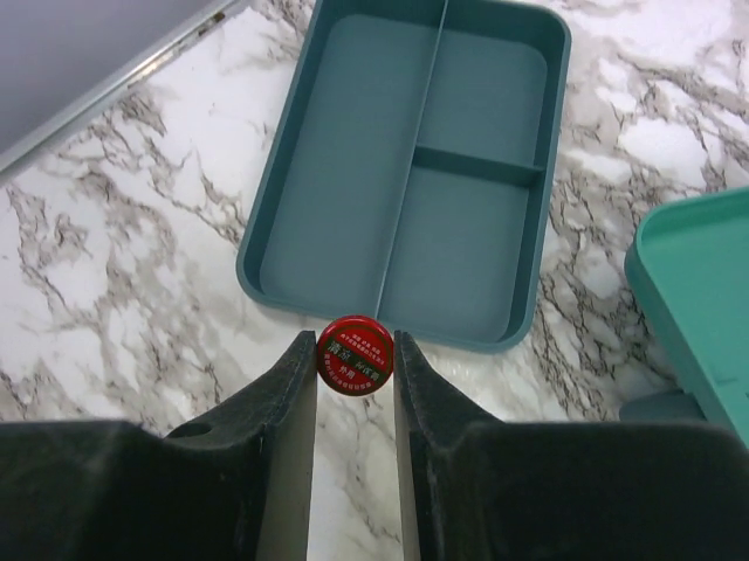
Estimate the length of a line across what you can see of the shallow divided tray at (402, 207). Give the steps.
True span ≈ 15.6 cm
Edges: (277, 132), (550, 187)
Apparent span = √((550 − 277)² + (187 − 132)²) = 278 px
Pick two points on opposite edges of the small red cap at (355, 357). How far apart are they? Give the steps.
True span ≈ 2.6 cm
Edges: (355, 316), (355, 395)
Apparent span = 395 − 316 = 79 px
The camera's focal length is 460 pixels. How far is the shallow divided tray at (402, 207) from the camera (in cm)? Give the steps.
Depth = focal length × true span / apparent span = 460 × 15.6 / 278 = 25.8 cm
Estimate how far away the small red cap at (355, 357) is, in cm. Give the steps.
Depth = focal length × true span / apparent span = 460 × 2.6 / 79 = 15.1 cm
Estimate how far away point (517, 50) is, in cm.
30.3
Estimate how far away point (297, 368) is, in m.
0.110
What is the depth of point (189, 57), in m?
0.305
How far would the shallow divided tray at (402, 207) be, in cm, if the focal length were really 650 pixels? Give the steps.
Depth = focal length × true span / apparent span = 650 × 15.6 / 278 = 36.5 cm
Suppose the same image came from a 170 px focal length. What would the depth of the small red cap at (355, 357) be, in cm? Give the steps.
Depth = focal length × true span / apparent span = 170 × 2.6 / 79 = 5.6 cm
